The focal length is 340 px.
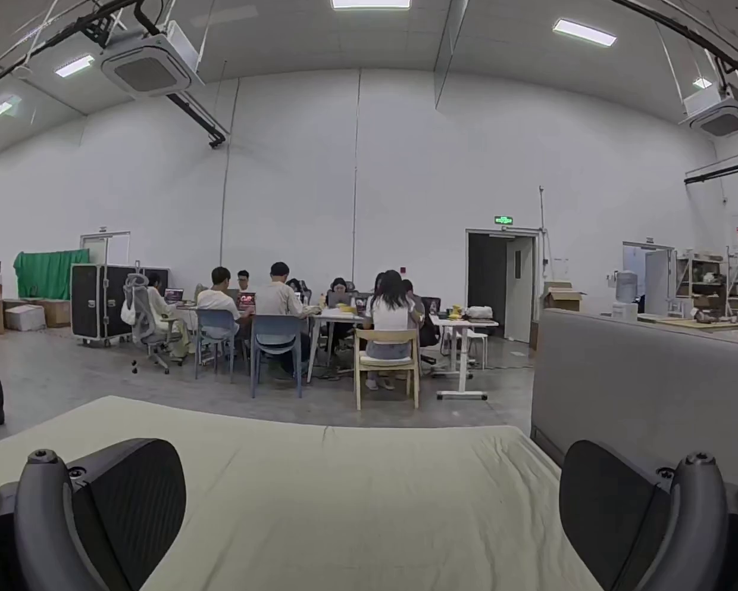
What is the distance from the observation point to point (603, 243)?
599.7cm

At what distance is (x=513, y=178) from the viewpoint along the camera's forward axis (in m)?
5.988

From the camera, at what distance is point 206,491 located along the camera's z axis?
78.8cm

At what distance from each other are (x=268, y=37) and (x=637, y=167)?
8379 mm

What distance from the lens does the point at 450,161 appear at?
6004 mm

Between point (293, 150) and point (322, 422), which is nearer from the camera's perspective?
point (322, 422)

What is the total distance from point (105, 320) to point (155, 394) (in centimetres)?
259.6

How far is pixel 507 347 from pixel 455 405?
343.9 cm

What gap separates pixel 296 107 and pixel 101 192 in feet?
16.690

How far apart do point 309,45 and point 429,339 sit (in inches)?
222.12

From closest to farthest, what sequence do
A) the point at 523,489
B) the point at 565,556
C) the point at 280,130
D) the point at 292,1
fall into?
the point at 565,556 → the point at 523,489 → the point at 292,1 → the point at 280,130

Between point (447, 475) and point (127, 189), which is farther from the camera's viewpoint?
point (127, 189)

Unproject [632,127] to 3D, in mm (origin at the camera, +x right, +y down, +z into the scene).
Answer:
(6350, -3983, 5856)

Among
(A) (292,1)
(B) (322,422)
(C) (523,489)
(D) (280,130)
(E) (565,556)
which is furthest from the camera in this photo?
(D) (280,130)

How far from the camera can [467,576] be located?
52.7cm

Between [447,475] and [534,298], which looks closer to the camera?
[447,475]

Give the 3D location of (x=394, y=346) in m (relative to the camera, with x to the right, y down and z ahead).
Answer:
(0.226, 0.446, 2.943)

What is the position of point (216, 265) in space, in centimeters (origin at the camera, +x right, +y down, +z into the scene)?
(-296.8, -57.2, 615.0)

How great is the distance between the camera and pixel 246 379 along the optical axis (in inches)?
141.02

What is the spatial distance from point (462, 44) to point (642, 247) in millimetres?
5848

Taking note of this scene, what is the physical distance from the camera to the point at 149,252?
243.31 inches

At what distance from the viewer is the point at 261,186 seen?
608.8 cm

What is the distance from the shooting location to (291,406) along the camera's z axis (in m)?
2.878
